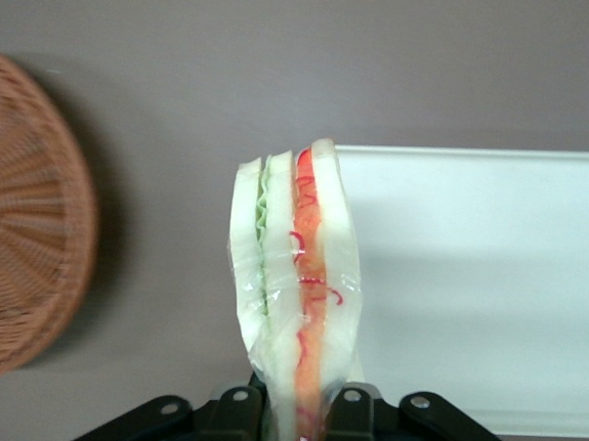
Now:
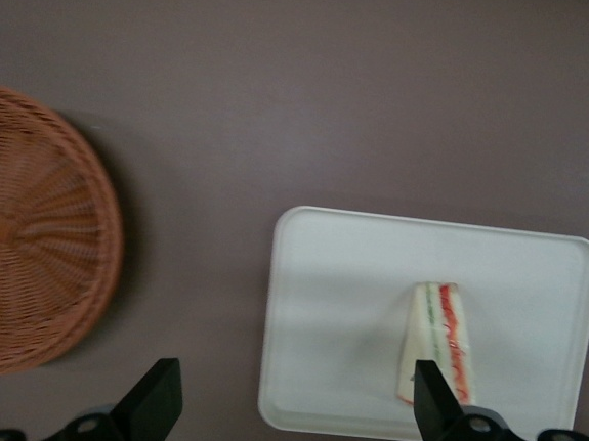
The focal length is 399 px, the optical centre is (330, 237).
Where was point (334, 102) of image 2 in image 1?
[349, 6]
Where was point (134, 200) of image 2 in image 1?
[110, 158]
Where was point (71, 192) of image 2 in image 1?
[30, 155]
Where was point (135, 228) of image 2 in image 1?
[116, 194]
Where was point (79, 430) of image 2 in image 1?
on the gripper
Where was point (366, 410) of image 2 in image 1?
hidden
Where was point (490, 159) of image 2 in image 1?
[561, 61]
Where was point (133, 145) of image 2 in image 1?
[101, 90]
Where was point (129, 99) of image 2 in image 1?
[88, 30]
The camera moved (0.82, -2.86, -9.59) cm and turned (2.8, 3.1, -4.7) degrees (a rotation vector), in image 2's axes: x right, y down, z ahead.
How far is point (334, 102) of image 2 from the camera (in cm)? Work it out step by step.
Match in image 1: (349, 6)
Lens distortion: small
Without the rotation = (349, 6) rotated by (-2.8, -3.1, 4.7) degrees = (345, 33)
Parallax in y = 33 - 102 = -69 px
Pixels from centre = 33 - 237 = -204 px
Depth = (focal length * move down - pixels from centre * move ahead) / parallax = (399 * (-2.86) - (-204) * (-9.59)) / (-69) = (-1141.14 - 1956.36) / (-69) = -3097.5 / (-69) = 44.9 cm
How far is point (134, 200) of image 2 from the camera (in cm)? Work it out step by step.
Match in image 1: (110, 158)
Lens distortion: small
Without the rotation = (110, 158) rotated by (-2.8, -3.1, 4.7) degrees = (90, 157)
Parallax in x = 90 - 134 = -44 px
Pixels from centre = 90 - 330 = -240 px
Depth = (focal length * move right - pixels from centre * move ahead) / parallax = (399 * 0.82 - (-240) * (-9.59)) / (-44) = (327.18 - 2301.6) / (-44) = -1974.42 / (-44) = 44.9 cm
